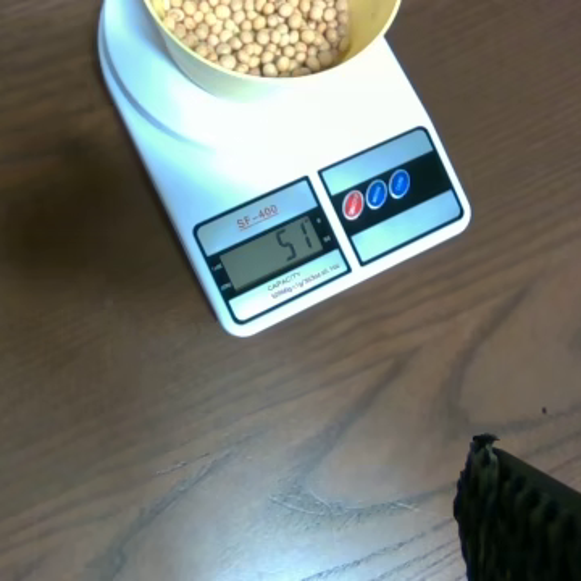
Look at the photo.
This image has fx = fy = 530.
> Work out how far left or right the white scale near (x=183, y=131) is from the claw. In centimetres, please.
Left: 2 centimetres.
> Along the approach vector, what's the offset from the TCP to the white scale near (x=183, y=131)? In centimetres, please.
About 20 centimetres.
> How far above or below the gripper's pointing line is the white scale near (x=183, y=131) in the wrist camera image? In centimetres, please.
Up: 3 centimetres.
